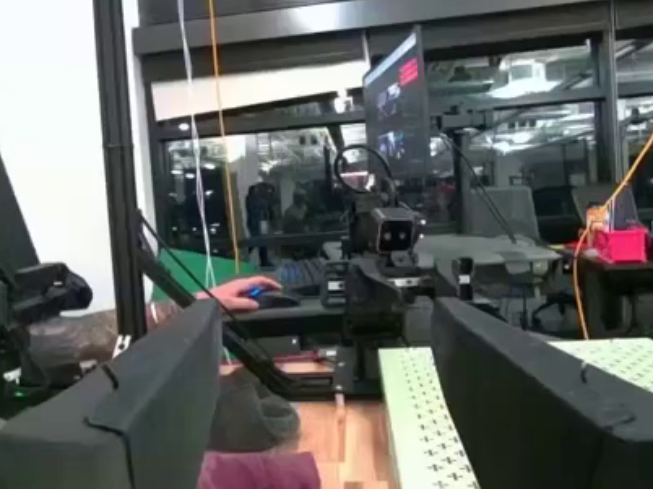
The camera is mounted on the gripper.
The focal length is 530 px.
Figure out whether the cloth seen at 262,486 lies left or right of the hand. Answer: left
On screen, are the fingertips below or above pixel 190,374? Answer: above
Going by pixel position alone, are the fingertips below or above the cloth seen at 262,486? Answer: above
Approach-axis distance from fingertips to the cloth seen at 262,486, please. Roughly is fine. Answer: 0.28 m
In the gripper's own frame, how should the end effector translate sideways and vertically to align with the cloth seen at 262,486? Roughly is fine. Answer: 0.03 m to the left and 0.34 m down
